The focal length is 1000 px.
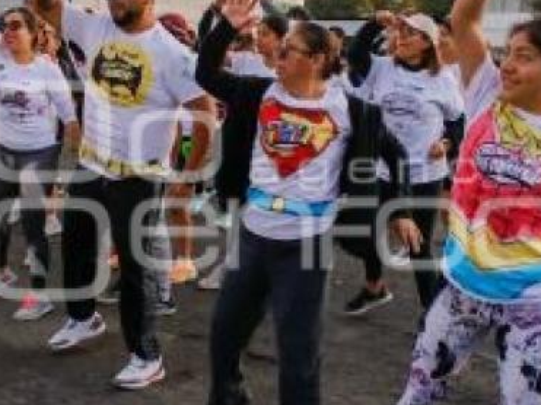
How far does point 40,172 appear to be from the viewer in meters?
7.05

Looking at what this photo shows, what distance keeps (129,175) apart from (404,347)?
2196mm

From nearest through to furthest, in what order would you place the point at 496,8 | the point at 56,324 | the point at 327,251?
1. the point at 327,251
2. the point at 56,324
3. the point at 496,8

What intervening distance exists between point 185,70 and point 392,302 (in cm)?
302

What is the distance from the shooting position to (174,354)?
6043mm

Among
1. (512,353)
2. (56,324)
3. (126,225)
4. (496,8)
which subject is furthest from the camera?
(496,8)

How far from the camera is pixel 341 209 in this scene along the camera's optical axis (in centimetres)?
511

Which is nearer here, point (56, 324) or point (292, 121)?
point (292, 121)

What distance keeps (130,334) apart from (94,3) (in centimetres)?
4943

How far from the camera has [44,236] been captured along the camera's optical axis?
23.0 ft

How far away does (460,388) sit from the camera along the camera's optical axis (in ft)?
18.4

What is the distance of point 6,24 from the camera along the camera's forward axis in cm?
707

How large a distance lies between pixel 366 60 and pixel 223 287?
3.20 m

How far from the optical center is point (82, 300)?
596 cm

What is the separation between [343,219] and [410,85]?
5.47 ft

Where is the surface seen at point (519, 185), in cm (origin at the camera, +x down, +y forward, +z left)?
(-6, 349, -87)

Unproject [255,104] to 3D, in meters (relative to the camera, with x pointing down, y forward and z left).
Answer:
(-0.47, 4.77, 0.07)

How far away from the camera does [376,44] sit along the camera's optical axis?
24.1 feet

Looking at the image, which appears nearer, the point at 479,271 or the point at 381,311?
the point at 479,271

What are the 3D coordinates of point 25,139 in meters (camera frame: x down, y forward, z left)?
(-0.44, 6.99, 1.70)

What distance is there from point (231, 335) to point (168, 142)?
136cm

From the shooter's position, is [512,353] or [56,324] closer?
[512,353]

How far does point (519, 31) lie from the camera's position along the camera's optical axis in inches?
140
